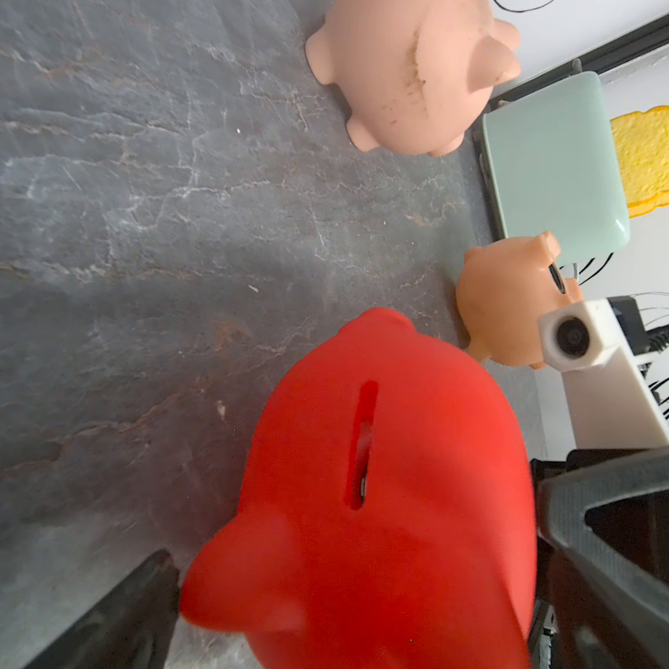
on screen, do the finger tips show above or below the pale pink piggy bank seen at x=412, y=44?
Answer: In the image, the finger tips are below the pale pink piggy bank seen at x=412, y=44.
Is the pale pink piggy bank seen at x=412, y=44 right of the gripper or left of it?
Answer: My answer: right.
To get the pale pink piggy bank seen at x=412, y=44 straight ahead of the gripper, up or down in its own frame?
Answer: Go up.
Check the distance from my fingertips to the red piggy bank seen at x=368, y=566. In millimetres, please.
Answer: Something like 13 mm.
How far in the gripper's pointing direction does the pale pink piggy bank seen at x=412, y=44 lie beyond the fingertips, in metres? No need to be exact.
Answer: Roughly 0.20 m ahead of the tips.
